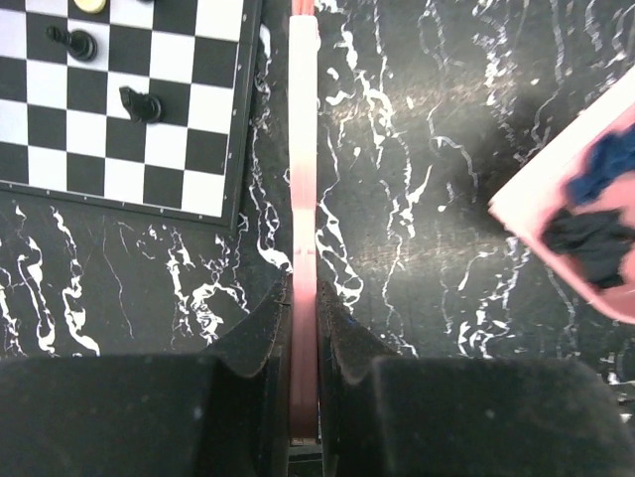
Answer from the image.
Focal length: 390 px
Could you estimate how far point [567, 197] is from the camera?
roughly 272 millimeters
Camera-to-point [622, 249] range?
roughly 256 millimeters
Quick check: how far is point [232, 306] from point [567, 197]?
roughly 295 millimeters
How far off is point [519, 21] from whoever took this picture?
roughly 309 millimeters
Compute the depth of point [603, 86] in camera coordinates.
roughly 315 millimeters
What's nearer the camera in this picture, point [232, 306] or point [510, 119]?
point [510, 119]
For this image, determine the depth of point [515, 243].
roughly 348 millimeters
